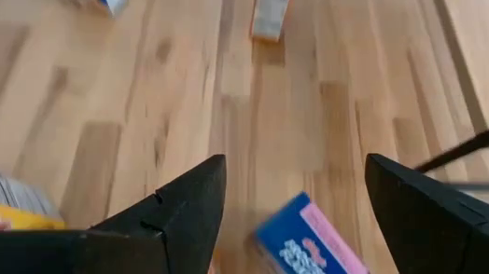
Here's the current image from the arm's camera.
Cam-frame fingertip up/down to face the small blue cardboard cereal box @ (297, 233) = down
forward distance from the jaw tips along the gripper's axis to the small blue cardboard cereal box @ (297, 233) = 5.6 centimeters
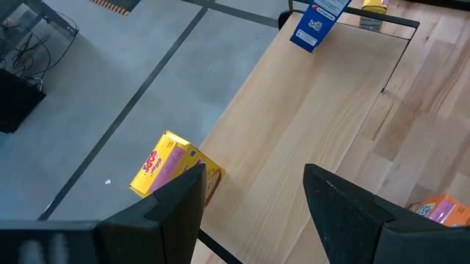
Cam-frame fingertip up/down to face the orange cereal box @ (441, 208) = down
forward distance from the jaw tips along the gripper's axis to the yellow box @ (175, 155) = 12.8 centimeters
